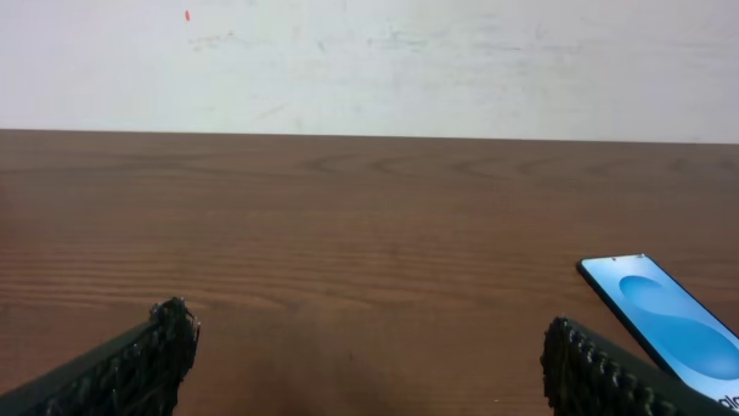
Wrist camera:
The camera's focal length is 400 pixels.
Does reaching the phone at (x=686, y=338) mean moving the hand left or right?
right
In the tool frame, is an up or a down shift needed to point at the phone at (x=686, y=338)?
down
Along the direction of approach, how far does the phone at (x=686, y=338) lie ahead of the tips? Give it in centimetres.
15.0 centimetres
